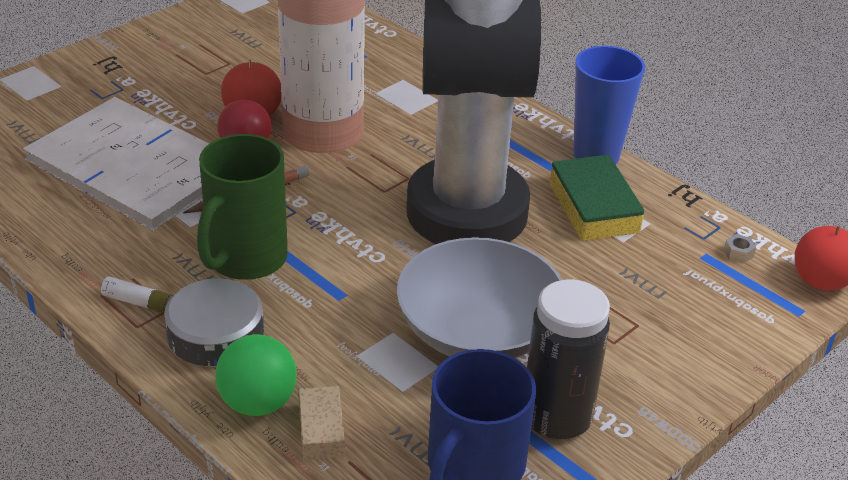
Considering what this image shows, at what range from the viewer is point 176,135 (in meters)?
1.336

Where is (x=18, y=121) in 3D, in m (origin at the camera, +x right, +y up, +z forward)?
(-0.441, 0.129, 1.370)

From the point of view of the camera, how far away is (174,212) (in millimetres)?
1253

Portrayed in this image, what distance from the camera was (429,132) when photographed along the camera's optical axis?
4.538ft

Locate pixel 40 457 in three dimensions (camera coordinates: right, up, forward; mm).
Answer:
(-563, -319, 1849)

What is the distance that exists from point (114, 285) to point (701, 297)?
544 mm

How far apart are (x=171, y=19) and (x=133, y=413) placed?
665mm

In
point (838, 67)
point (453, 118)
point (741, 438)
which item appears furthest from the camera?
point (838, 67)

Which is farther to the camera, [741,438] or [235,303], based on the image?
[741,438]

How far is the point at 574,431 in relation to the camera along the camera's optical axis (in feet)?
3.385

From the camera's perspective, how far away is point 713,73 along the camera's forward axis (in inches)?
108.71

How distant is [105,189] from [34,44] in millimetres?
1625

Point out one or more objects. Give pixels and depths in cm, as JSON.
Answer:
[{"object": "book", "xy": [125, 161], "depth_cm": 129.6}, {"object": "jar", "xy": [567, 356], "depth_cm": 97.5}]

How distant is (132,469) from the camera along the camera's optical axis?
1.838 metres

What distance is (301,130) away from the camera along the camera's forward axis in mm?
1333

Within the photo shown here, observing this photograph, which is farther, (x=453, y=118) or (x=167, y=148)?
(x=167, y=148)

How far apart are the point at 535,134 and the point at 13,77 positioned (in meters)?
0.597

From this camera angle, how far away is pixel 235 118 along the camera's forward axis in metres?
1.301
